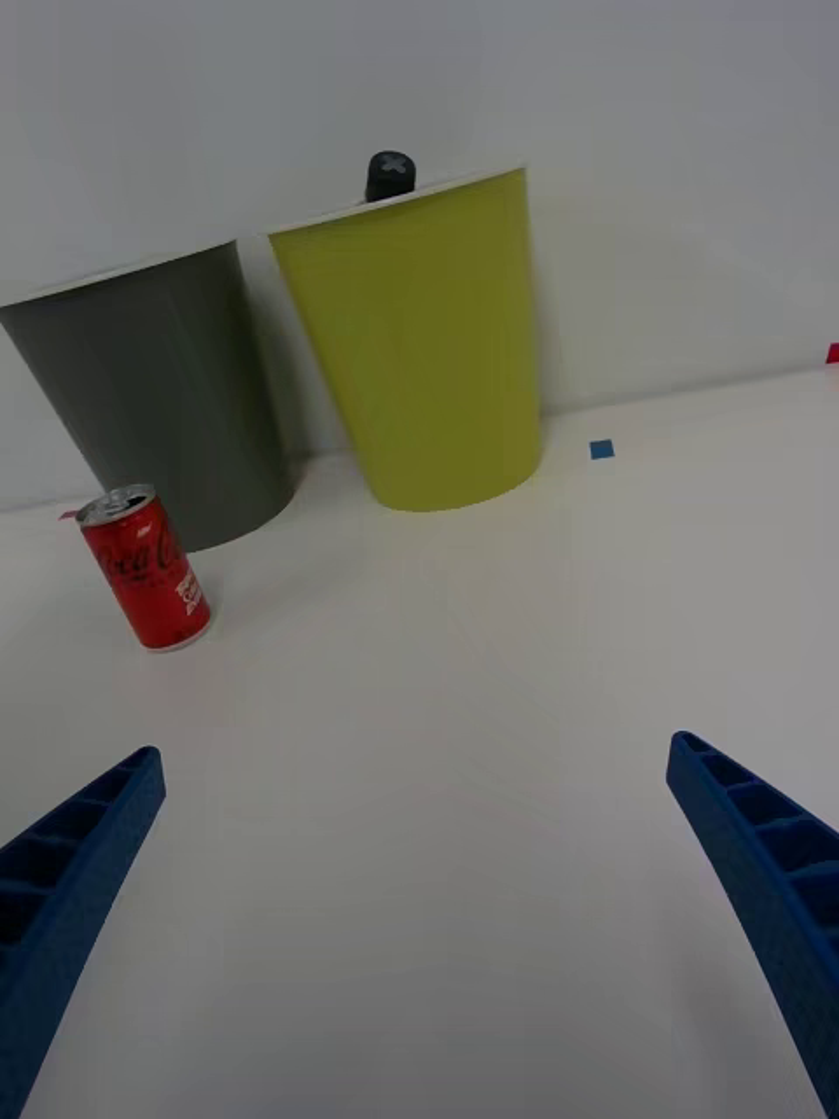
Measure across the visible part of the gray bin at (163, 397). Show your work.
True span: about 22.7 cm
Opposite edges: (115, 277), (199, 549)
Apparent span = sqrt((199 - 115)^2 + (549 - 277)^2) = 285 px
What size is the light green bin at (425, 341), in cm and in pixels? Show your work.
True span: about 23.0 cm
Opposite edges: (395, 197), (463, 506)
Apparent span = sqrt((463 - 395)^2 + (506 - 197)^2) = 316 px
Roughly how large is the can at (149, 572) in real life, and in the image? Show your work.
True span: about 11.1 cm
Opposite edges: (104, 496), (191, 640)
Apparent span = sqrt((191 - 104)^2 + (640 - 496)^2) = 168 px
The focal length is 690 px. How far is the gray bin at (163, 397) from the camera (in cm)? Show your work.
Depth = focal length * true span / apparent span = 690 * 22.7 / 285 = 55.0 cm
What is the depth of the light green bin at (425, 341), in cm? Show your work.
Depth = focal length * true span / apparent span = 690 * 23.0 / 316 = 50.2 cm
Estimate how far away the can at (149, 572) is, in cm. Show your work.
Depth = focal length * true span / apparent span = 690 * 11.1 / 168 = 45.6 cm
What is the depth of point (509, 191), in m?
0.453
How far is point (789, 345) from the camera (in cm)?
63.2
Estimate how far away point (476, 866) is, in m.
0.279
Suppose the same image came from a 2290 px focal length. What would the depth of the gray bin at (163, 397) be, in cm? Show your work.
Depth = focal length * true span / apparent span = 2290 * 22.7 / 285 = 182.4 cm
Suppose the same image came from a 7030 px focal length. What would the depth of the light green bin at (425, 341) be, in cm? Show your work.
Depth = focal length * true span / apparent span = 7030 * 23.0 / 316 = 511.7 cm
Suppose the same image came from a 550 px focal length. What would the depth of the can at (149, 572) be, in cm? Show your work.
Depth = focal length * true span / apparent span = 550 * 11.1 / 168 = 36.3 cm
